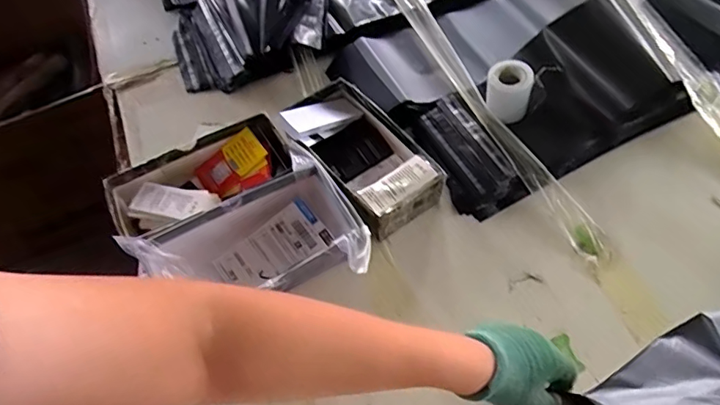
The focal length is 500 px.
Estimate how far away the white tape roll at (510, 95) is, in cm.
66.0
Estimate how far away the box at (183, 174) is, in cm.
63.7
